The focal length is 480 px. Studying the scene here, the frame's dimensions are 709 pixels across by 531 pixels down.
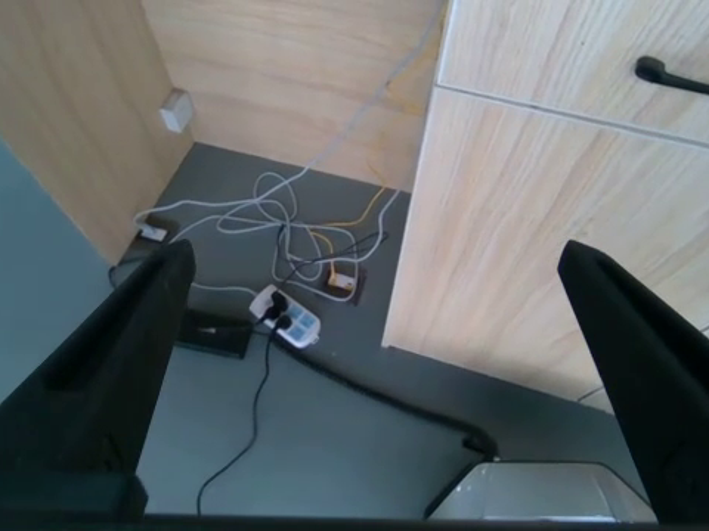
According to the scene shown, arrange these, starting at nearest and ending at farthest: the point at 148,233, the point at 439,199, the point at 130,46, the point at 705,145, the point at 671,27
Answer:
the point at 671,27
the point at 705,145
the point at 439,199
the point at 130,46
the point at 148,233

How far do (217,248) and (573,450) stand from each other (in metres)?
0.916

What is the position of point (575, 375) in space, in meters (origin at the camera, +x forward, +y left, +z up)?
(0.938, -0.416, -0.208)

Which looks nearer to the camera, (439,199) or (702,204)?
(702,204)

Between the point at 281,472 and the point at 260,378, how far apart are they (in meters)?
0.200

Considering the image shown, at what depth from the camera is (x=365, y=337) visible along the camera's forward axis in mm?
1125

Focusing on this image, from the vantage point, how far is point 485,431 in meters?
1.036

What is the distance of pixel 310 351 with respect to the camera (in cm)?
110.5

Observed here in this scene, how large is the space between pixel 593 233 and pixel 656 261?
0.090 metres

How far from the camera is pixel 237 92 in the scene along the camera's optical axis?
3.879 ft

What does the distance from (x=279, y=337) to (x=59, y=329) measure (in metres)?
0.491

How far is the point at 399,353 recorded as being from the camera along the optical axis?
110.9 cm

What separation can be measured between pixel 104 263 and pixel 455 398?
0.880 meters

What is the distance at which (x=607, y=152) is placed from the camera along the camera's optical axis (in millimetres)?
502

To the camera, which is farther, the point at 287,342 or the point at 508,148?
the point at 287,342

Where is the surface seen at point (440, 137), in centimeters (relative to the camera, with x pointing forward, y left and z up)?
(54.7, -9.5, 13.9)

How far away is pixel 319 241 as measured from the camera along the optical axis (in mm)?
1227

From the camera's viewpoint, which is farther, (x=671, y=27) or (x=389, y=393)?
(x=389, y=393)

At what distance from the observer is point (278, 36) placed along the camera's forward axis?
1.023m

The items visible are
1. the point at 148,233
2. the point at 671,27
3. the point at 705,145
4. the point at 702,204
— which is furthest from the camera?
the point at 148,233

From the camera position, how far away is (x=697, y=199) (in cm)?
51.9

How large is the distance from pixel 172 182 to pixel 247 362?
543 millimetres

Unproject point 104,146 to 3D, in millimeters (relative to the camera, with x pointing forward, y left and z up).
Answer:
(1061, 537, 255)
